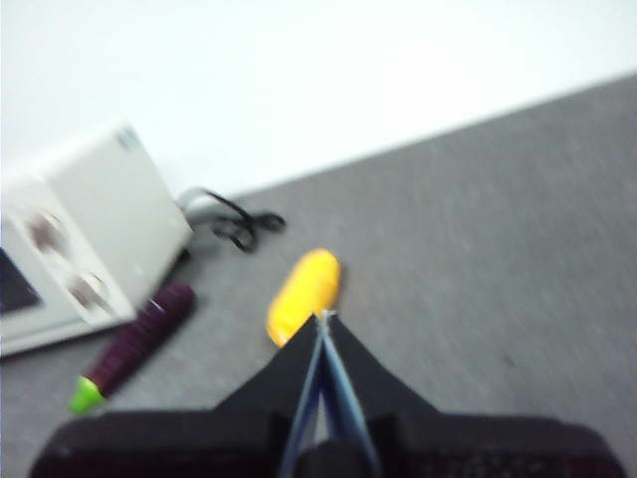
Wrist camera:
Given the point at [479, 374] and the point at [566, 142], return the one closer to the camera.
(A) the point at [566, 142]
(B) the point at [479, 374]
(B) the point at [479, 374]
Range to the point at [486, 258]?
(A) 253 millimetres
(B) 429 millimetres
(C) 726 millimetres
(B) 429 millimetres
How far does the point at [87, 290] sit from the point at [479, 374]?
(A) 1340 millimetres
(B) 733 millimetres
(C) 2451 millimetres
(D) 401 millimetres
(D) 401 millimetres
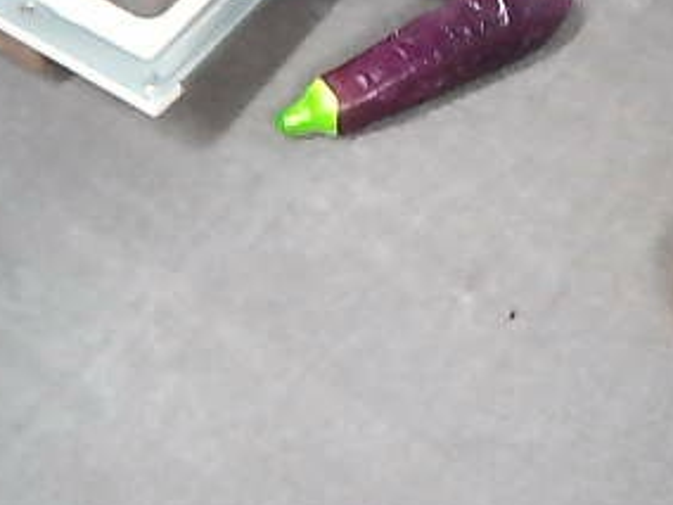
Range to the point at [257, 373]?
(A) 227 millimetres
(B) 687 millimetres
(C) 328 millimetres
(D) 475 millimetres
(D) 475 millimetres
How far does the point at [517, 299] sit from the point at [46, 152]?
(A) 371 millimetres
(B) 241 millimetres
(B) 241 millimetres
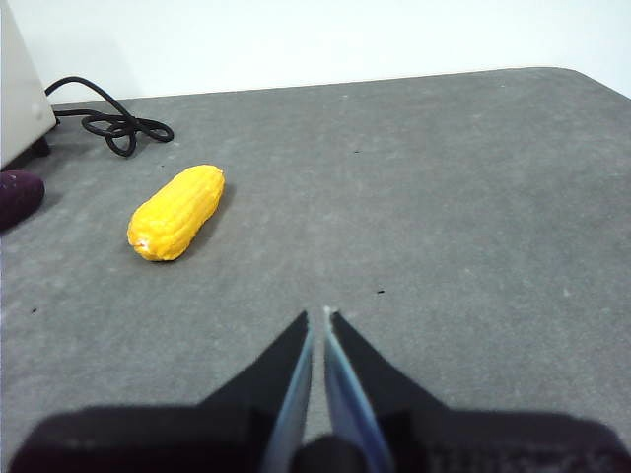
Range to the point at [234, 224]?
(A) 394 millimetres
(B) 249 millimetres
(A) 394 millimetres
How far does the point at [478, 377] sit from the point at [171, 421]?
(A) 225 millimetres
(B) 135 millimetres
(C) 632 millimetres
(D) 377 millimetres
(A) 225 millimetres
